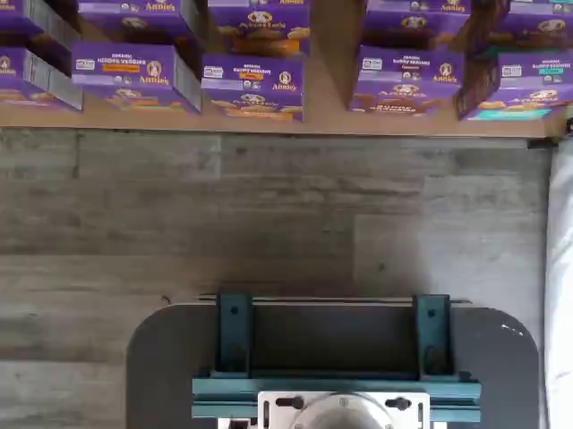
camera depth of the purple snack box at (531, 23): 0.740 m.
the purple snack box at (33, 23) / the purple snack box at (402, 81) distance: 0.518 m.
